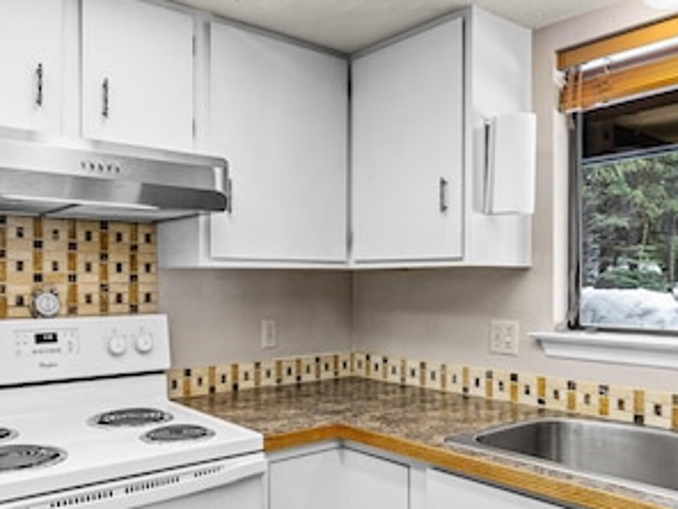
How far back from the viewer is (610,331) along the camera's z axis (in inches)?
85.6

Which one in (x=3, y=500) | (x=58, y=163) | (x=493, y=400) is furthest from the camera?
(x=493, y=400)

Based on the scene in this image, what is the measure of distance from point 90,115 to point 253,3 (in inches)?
24.7

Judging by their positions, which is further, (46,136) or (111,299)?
(111,299)

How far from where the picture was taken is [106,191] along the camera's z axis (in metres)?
1.73

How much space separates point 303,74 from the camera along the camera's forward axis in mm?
2403

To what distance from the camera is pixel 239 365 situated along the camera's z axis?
99.1 inches

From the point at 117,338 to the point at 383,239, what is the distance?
96 centimetres

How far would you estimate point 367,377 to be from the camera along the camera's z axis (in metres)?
2.82

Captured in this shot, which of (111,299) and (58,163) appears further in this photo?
(111,299)

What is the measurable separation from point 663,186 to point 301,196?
1.18m

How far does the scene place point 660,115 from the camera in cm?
214

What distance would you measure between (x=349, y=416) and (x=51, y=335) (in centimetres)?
95

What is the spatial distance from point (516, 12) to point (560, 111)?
0.35 metres

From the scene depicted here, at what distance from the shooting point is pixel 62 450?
1.56 metres

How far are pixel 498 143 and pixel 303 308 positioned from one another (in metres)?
1.08

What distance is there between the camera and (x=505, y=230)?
221cm

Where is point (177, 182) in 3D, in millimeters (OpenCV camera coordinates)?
(-448, -195, 1811)

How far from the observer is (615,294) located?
7.22 feet

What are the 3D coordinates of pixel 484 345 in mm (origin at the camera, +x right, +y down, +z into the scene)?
(522, 332, 2400)

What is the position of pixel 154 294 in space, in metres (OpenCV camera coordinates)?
(-0.66, 0.15, 2.30)

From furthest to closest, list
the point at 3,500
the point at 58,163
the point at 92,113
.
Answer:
the point at 92,113 > the point at 58,163 > the point at 3,500
